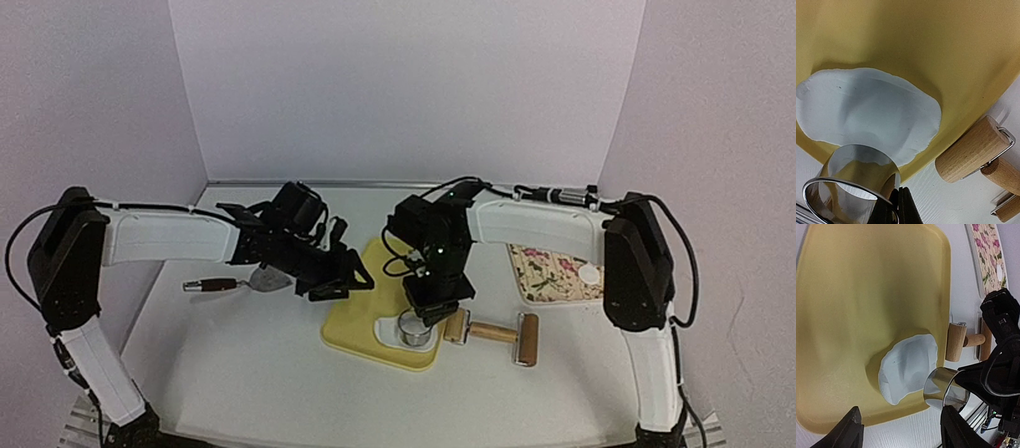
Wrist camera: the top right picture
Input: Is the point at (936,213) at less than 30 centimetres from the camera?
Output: Yes
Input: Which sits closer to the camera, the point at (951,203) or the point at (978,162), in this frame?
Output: The point at (978,162)
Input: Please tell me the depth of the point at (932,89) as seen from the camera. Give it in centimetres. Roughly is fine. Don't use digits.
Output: Thirteen centimetres
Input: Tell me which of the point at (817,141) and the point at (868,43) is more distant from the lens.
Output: The point at (817,141)
